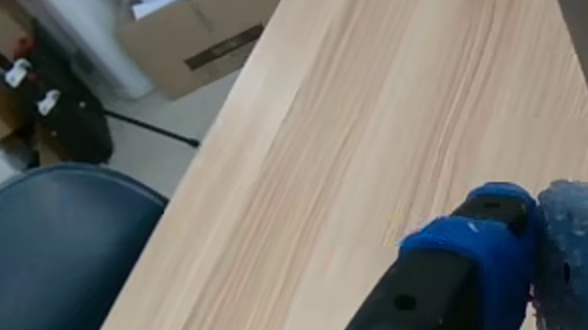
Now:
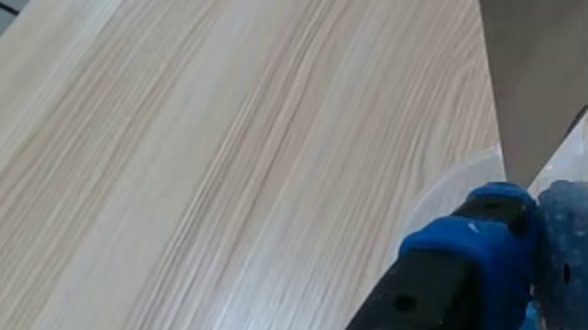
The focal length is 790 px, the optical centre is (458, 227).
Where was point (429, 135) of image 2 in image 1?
hidden
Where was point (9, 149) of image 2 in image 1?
[204, 270]
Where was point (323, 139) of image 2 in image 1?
hidden
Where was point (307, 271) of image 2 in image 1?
out of view
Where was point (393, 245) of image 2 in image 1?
hidden
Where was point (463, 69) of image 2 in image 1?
out of view
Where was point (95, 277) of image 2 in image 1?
out of view
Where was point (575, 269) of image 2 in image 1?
on the gripper
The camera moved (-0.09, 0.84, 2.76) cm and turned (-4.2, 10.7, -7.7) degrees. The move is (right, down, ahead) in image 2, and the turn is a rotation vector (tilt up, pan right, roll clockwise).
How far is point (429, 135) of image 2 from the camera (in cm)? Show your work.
Match in image 1: hidden, so can't triangulate
Depth ~ 40.2 cm
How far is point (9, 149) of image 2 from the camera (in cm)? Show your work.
Match in image 1: (204, 270)
Lens distortion: too large to triangulate
Depth ~ 45.1 cm
